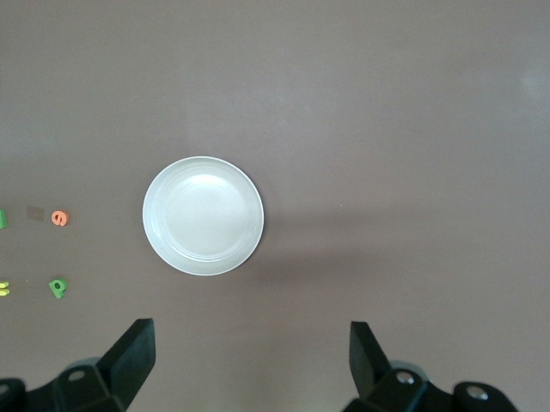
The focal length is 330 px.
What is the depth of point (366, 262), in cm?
57.4
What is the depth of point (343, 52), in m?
0.53
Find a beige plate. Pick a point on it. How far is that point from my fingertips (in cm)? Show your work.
Where the fingertips would meet: pixel (255, 328), depth ≈ 16.4 cm
Beige plate: pixel (204, 216), depth ≈ 56.3 cm
Ahead = object depth − fingertip depth = 56.3 − 16.4 = 39.9 cm
Right of the fingertips ≈ -11.3 cm
Down from the fingertips ≈ -4.4 cm
Total distance = √(ahead² + right² + down²) = √(39.9² + (-11.3)² + (-4.4)²) = 41.7 cm
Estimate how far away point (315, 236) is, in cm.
57.0
